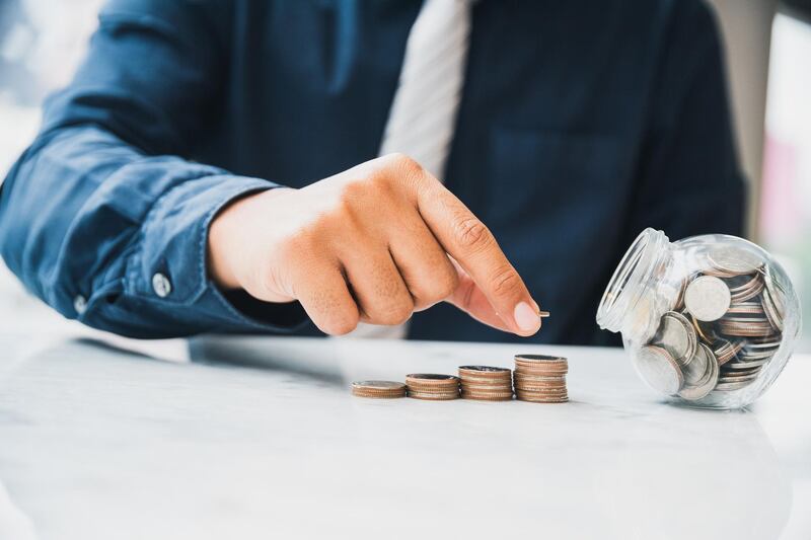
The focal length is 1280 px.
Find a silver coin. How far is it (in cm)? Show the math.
Position in the image: (734, 259)
Endpoints: (708, 254), (762, 264)
Apparent span = sqrt((762 - 708)^2 + (264 - 254)^2) = 55 px
Physical span ≈ 2.5 cm
Depth = focal length * physical span / apparent span = 1280 * 2.5 / 55 = 58.2 cm
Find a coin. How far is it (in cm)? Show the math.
Position in the image: (378, 389)
Endpoints: (352, 388), (404, 390)
Apparent span = sqrt((404 - 352)^2 + (390 - 388)^2) = 52 px
Physical span ≈ 2.4 cm
Depth = focal length * physical span / apparent span = 1280 * 2.4 / 52 = 59.1 cm
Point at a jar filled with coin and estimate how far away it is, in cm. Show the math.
Position in the image: (703, 316)
Endpoints: (613, 276), (788, 357)
Apparent span = sqrt((788 - 613)^2 + (357 - 276)^2) = 193 px
Physical span ≈ 8.5 cm
Depth = focal length * physical span / apparent span = 1280 * 8.5 / 193 = 56.4 cm
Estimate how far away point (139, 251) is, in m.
0.730
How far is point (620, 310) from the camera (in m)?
0.579
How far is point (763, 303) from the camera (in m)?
0.562
